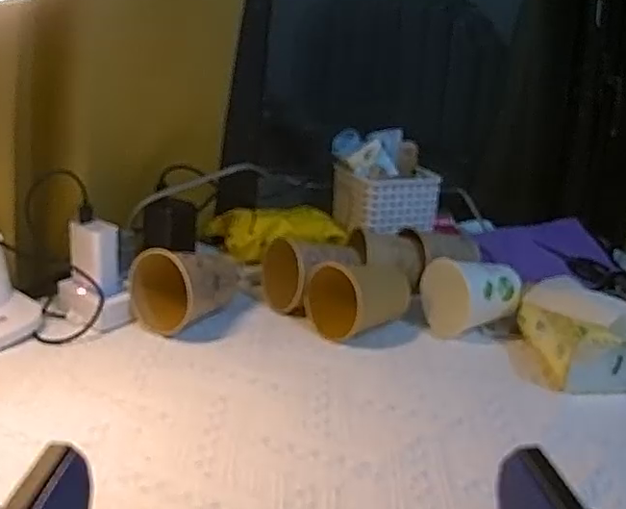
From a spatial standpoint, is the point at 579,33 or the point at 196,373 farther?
the point at 579,33

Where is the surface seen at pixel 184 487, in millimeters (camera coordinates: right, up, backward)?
(-75, -136, -321)

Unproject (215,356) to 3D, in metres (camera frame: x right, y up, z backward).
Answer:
(-0.080, -0.083, -0.475)

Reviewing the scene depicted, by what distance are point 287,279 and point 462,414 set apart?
22.0 cm

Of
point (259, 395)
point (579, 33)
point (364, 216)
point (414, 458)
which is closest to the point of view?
point (414, 458)

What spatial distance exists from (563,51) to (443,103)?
0.403 metres

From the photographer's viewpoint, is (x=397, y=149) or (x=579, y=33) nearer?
(x=397, y=149)

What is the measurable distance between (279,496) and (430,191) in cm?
42.0

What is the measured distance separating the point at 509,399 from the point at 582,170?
86.0cm

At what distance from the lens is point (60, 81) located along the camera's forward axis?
0.484m

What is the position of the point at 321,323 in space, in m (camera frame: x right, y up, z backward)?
(0.008, -0.062, -0.529)

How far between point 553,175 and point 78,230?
102.7 cm

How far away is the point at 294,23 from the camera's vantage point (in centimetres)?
68.4

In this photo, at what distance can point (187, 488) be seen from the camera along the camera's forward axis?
321 mm

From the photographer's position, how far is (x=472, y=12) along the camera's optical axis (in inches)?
38.20

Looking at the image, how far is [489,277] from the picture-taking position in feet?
1.736

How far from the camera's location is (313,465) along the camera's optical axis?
356 mm

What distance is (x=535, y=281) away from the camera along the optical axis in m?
0.563

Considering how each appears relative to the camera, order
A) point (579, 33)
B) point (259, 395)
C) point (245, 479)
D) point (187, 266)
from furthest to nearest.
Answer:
point (579, 33)
point (187, 266)
point (259, 395)
point (245, 479)

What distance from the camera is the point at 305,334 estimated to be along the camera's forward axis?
0.527m

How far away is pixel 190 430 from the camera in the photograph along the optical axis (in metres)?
0.376

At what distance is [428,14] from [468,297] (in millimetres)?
565

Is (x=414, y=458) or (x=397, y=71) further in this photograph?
(x=397, y=71)
